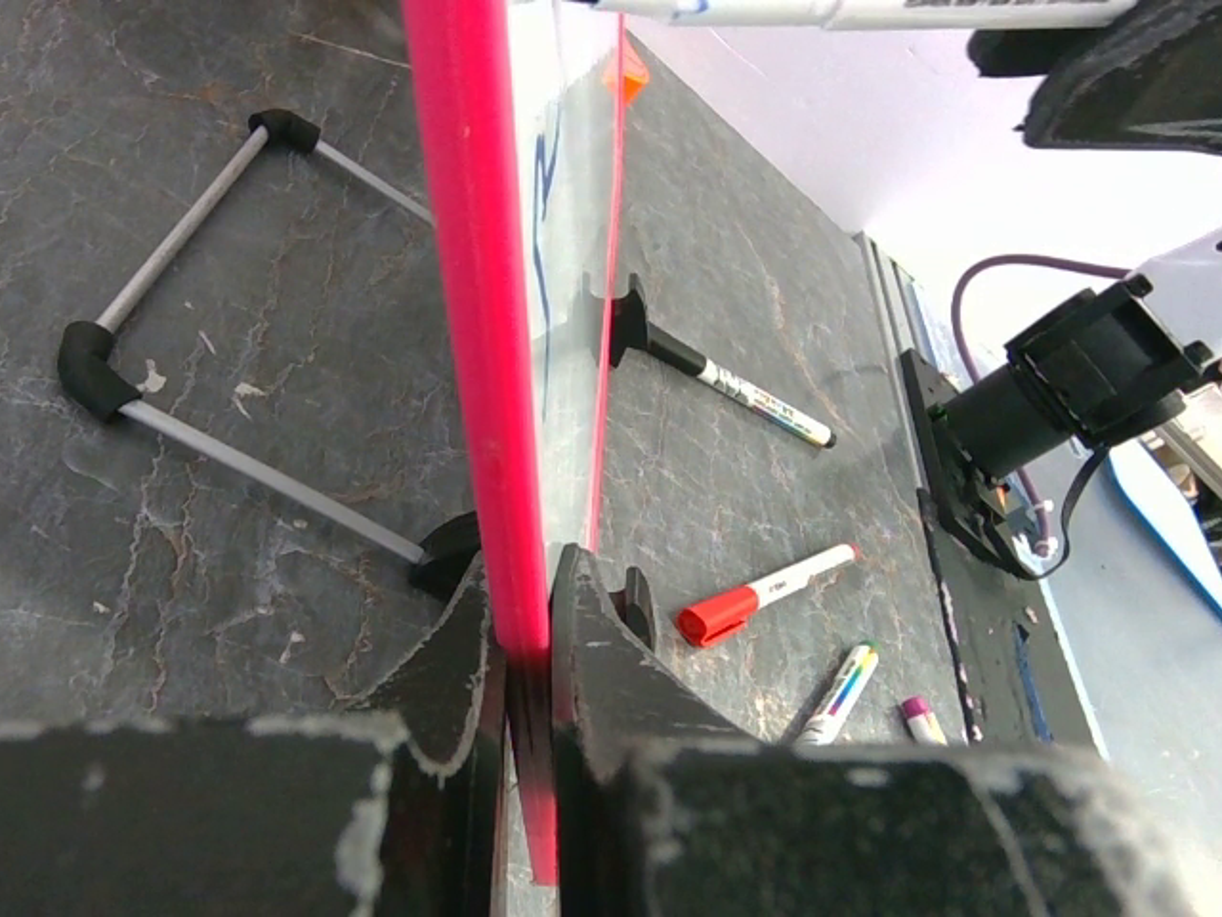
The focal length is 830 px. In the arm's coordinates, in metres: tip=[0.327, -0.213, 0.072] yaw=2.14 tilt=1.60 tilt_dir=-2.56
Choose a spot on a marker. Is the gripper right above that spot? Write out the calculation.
Marker: at (713, 619)
Spot straight below the gripper: (367, 710)
Offset right in the picture ≈ 0.117 m
Offset up in the picture ≈ 0.059 m
Picture right, in the arm's axes = (cos(yaw), sin(yaw)) = (cos(2.14), sin(2.14)) = (-0.539, 0.842)
Picture up, in the arm's axes = (-sin(yaw), cos(yaw)) = (-0.842, -0.539)
Move = offset right * picture right + offset up * picture up = 0.117 * (-0.539, 0.842) + 0.059 * (-0.842, -0.539) = (-0.113, 0.067) m
Target = tip + move = (0.327, -0.213) + (-0.113, 0.067) = (0.214, -0.146) m
Length of the move = sqrt((-0.113)^2 + 0.067^2) = 0.131 m
Lined up (within 0.02 m)? 0.131 >= 0.02, so no
